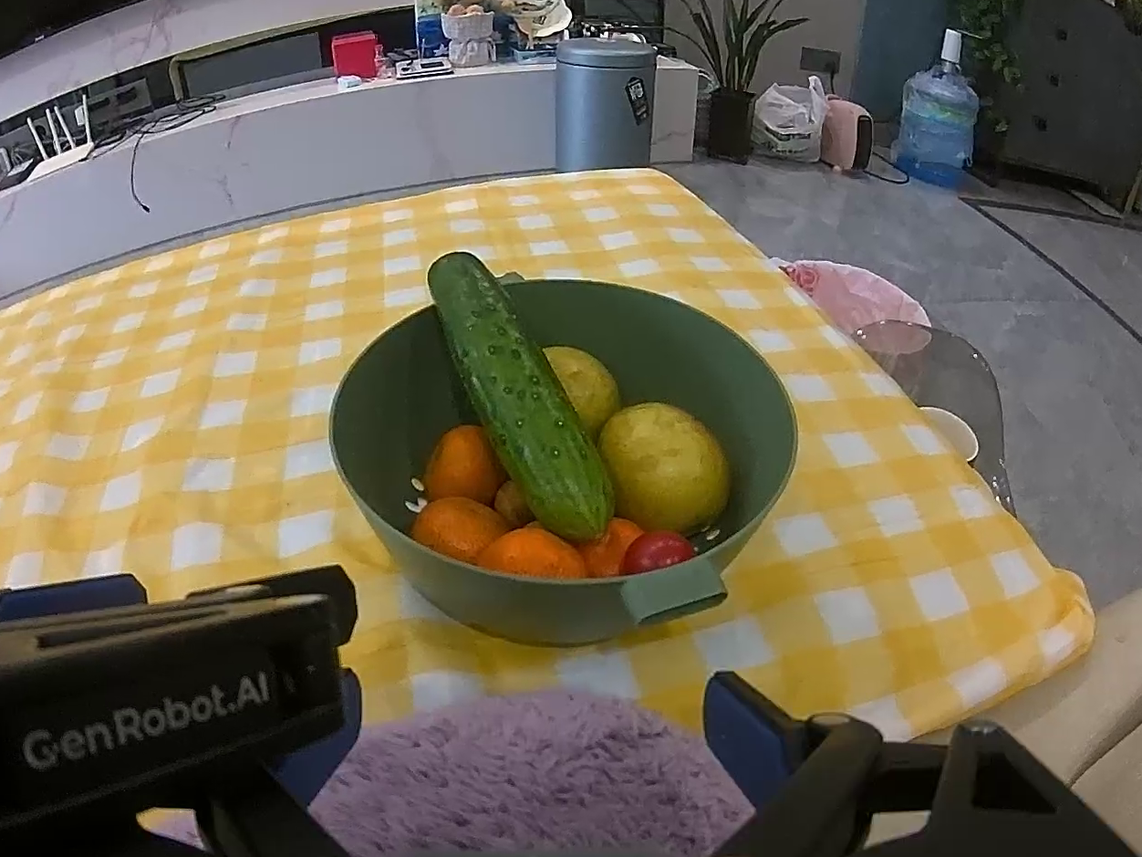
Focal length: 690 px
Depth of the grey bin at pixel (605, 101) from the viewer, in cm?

The camera is 139.8 cm from the grey bin at pixel (605, 101).

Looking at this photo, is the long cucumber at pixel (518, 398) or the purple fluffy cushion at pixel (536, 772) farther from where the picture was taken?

The long cucumber is the more distant one.

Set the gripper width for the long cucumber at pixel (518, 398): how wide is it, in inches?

About 1.5 in across.

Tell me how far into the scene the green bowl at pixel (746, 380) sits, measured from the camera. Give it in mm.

308 mm from the camera.

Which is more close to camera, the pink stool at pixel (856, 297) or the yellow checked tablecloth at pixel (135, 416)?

The yellow checked tablecloth is nearer the lens.

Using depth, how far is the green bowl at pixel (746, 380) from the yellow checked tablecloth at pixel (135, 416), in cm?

38.8 cm

